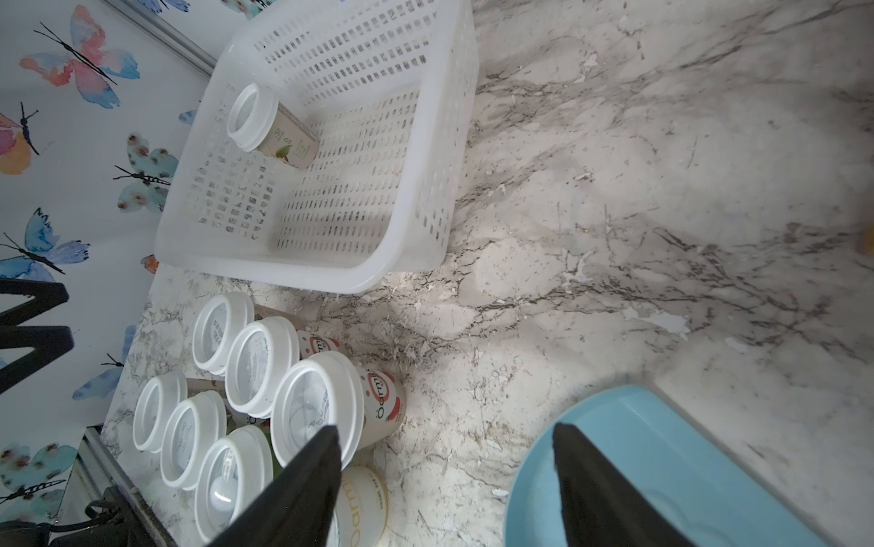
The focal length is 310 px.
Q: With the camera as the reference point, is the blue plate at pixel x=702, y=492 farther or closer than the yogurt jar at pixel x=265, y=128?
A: Closer.
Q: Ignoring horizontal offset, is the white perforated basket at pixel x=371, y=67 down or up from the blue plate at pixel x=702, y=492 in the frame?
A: Up.
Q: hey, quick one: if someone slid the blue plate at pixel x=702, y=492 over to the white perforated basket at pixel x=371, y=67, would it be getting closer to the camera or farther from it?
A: Farther.
